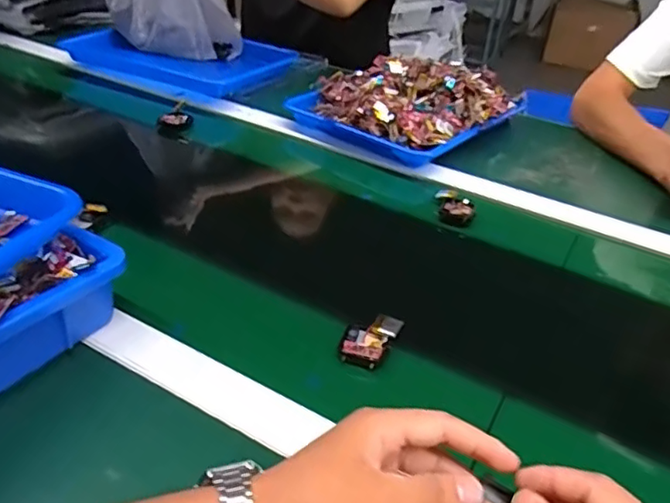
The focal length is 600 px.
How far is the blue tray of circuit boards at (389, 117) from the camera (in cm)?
87.6
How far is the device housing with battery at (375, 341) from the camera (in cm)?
47.8
